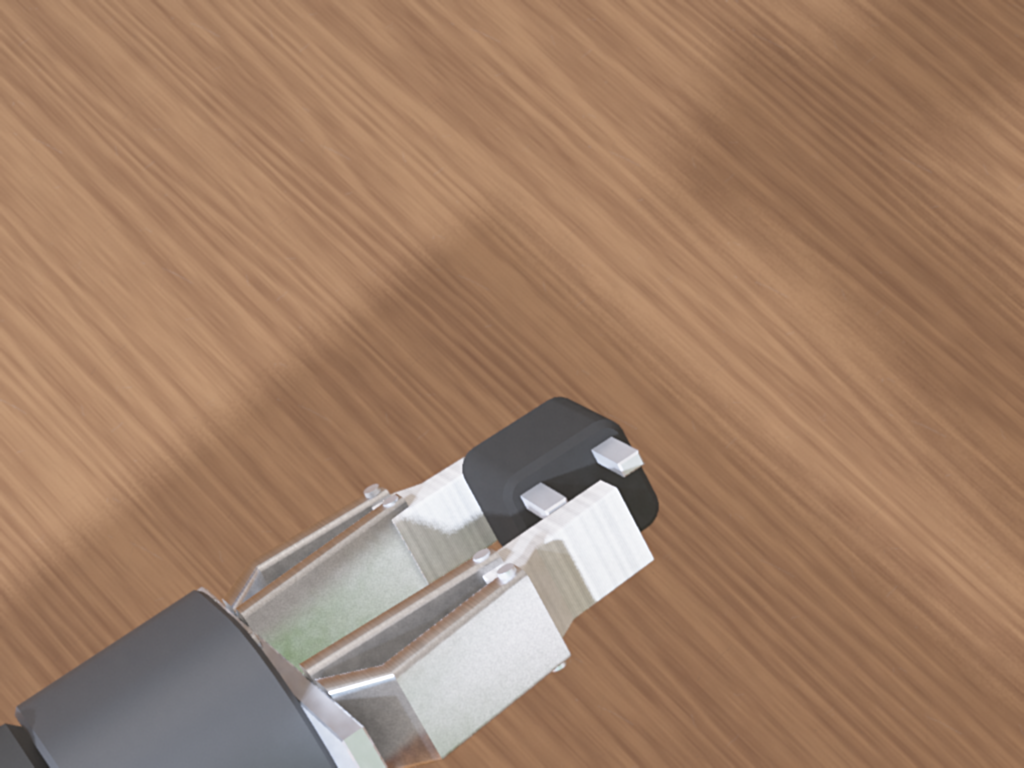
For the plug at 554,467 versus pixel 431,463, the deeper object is pixel 431,463.
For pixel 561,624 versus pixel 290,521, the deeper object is pixel 290,521.
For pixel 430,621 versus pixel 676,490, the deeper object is pixel 676,490.
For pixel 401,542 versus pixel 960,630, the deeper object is pixel 960,630.
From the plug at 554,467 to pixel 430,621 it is 0.058 meters.
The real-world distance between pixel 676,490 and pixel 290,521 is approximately 0.270 meters.
